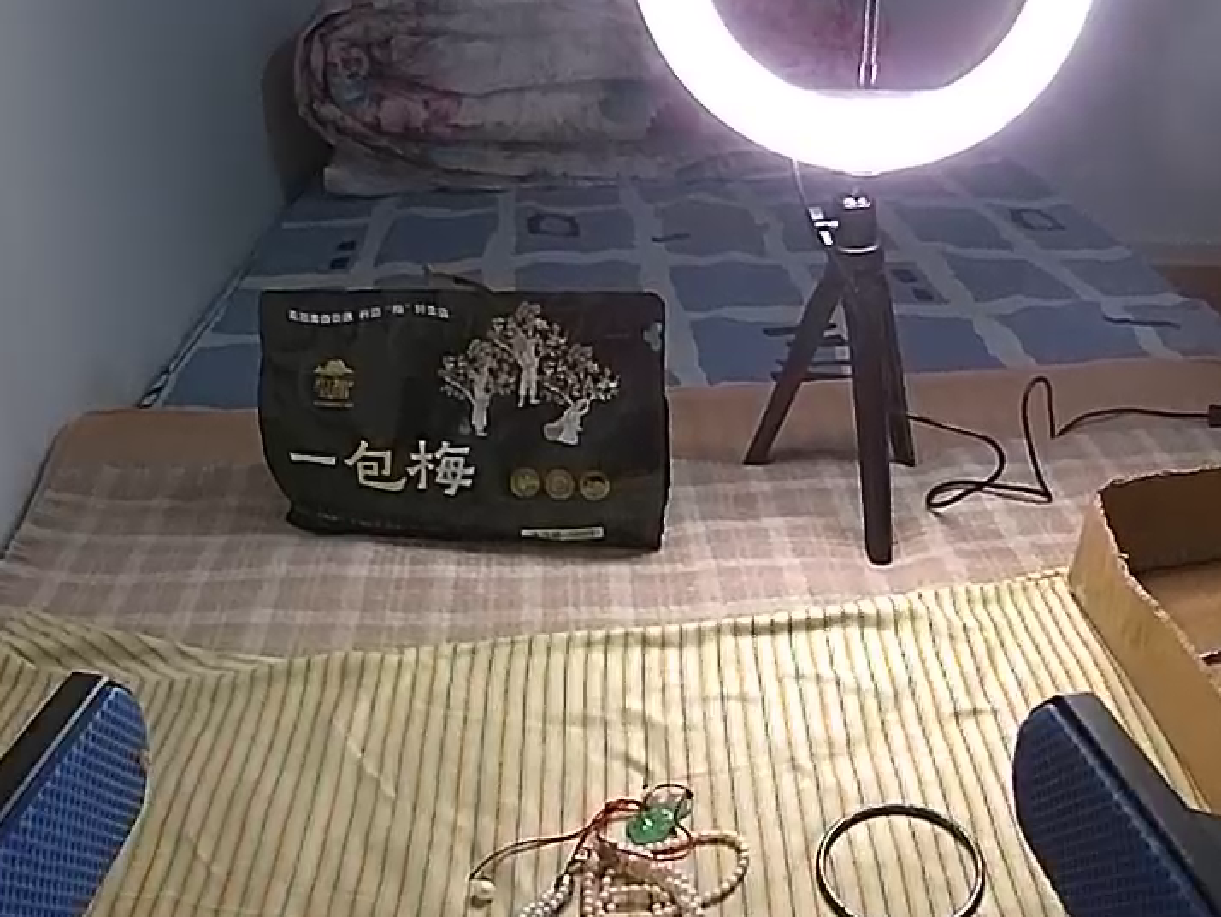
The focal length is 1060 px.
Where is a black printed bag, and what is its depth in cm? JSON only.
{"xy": [464, 435], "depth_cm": 59.7}
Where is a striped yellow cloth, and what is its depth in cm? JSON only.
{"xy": [259, 854], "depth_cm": 40.5}
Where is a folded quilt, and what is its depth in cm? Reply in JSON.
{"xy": [481, 59], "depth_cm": 125.4}
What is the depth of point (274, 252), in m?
1.171
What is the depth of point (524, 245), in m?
1.129
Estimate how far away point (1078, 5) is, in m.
0.502
